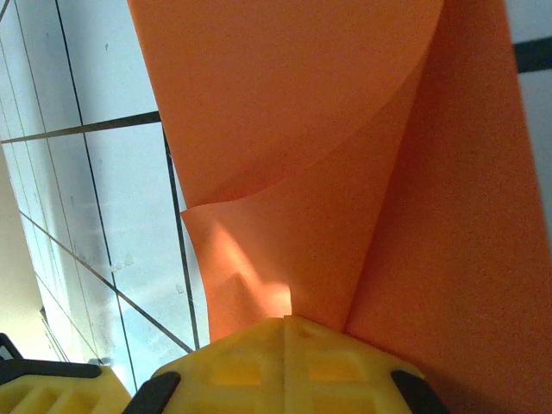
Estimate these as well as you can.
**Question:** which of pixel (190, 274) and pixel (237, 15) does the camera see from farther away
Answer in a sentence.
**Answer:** Pixel (190, 274) is more distant.

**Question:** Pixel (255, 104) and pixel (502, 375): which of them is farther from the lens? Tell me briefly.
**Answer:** Looks like pixel (255, 104).

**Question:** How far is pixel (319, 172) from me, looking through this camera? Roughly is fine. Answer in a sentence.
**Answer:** I'd say 7 centimetres.

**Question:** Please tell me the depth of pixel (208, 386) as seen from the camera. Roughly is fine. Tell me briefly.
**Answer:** Depth: 6 centimetres.

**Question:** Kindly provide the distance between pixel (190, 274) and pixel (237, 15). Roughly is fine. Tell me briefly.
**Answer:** 9 centimetres

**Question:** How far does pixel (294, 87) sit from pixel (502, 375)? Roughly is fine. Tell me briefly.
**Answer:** Best guess: 7 centimetres.

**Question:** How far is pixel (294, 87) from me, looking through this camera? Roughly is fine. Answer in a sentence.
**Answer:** I'd estimate 7 centimetres.

